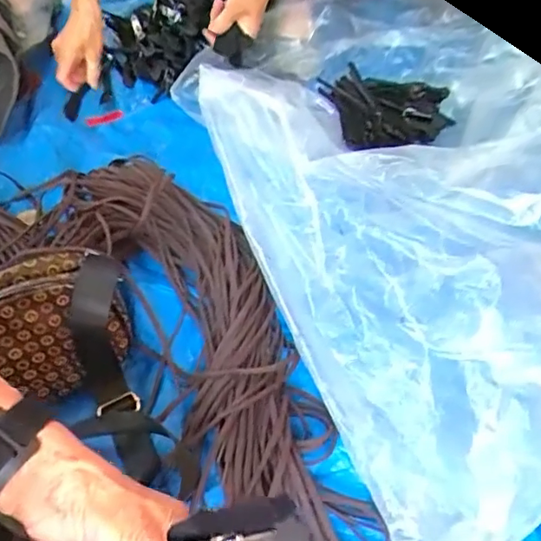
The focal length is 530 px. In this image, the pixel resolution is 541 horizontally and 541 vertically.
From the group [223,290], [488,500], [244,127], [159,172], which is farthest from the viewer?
[244,127]

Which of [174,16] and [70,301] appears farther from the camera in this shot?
[174,16]

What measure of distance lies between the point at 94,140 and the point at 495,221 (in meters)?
0.54

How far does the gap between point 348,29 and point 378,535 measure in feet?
2.23

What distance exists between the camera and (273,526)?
0.32 metres

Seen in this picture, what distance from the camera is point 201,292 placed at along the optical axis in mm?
600

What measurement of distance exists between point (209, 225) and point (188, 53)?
31.1 cm

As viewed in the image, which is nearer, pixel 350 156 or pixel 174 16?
pixel 350 156

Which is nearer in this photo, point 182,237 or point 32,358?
point 32,358

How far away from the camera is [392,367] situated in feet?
1.66

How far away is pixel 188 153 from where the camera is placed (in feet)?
2.48

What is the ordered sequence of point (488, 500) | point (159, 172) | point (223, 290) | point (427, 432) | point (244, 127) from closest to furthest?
1. point (488, 500)
2. point (427, 432)
3. point (223, 290)
4. point (159, 172)
5. point (244, 127)

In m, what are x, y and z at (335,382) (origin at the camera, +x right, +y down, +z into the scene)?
(0.060, 0.104, 0.495)

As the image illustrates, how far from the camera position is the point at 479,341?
516 mm

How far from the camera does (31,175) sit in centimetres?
67.8

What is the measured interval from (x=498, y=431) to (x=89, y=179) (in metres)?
0.51

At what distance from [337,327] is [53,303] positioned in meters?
0.27

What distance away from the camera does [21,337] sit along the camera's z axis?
0.45 metres

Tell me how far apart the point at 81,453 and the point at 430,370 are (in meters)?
0.32

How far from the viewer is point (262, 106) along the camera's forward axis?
697mm

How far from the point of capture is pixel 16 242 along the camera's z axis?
2.013ft

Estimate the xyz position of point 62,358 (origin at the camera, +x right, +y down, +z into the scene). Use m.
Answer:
(-0.190, 0.081, 0.487)

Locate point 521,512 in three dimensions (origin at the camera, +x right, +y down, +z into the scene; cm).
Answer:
(20.1, 19.4, 42.7)
